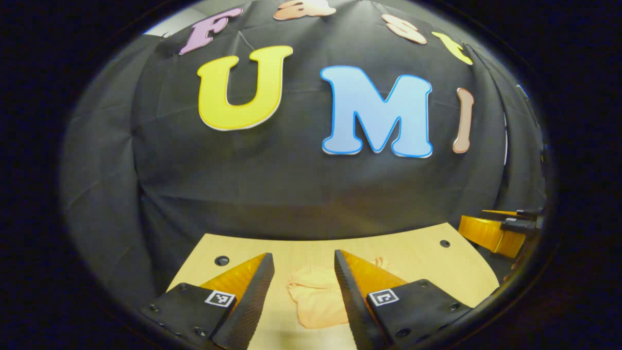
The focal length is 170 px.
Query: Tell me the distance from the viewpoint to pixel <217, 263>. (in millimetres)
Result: The camera is 480 mm from pixel <217, 263>.
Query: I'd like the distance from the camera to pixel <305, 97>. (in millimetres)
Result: Roughly 473 mm from the viewpoint.
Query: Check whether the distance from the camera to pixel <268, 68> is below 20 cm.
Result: No
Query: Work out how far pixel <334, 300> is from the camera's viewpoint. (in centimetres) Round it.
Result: Around 35 cm.
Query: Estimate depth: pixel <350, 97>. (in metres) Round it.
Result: The depth is 0.45 m.
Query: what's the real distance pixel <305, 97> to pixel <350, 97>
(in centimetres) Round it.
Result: I'd say 14 cm.
